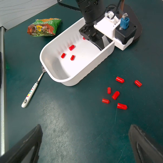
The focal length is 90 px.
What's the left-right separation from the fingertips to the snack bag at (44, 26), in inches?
left: 6.4 inches
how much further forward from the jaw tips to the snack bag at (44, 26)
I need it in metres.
about 0.365 metres
